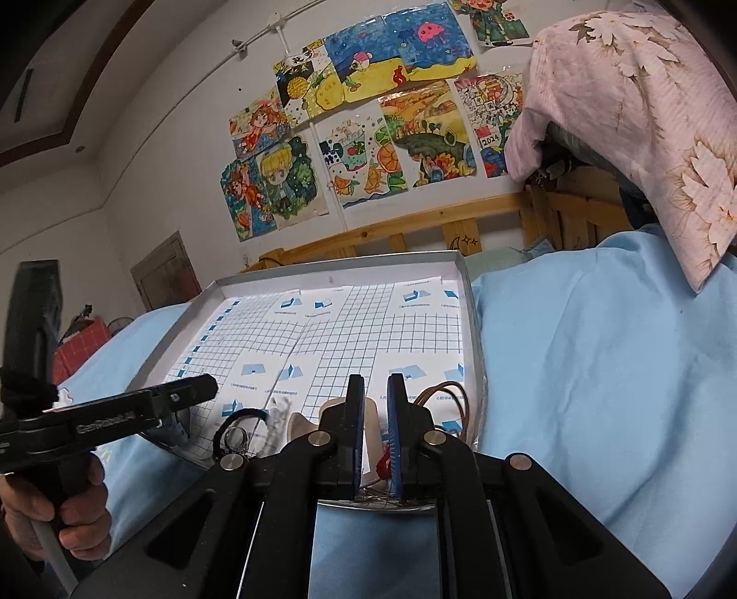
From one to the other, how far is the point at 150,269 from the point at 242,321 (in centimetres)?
195.4

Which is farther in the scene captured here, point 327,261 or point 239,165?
point 239,165

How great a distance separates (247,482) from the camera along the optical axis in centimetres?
6.3

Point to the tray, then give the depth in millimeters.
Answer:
[466,297], 233 millimeters

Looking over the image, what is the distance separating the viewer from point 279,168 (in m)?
1.020

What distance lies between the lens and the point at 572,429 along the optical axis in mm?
110

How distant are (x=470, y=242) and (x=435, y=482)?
0.932m

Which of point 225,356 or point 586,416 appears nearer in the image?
point 586,416

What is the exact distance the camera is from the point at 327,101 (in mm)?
842

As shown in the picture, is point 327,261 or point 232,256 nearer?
point 327,261

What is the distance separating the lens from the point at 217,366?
26.7 centimetres

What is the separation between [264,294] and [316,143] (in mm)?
838

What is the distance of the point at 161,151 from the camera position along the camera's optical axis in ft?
3.711

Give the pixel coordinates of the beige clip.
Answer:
[371,433]

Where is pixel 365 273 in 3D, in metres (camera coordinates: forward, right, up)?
(0.327, -0.006, 0.043)

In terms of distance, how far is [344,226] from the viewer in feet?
3.499

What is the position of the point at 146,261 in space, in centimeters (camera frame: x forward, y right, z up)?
(157.0, -164.2, 36.6)

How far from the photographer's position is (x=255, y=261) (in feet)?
4.146

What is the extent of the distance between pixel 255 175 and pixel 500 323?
1205mm
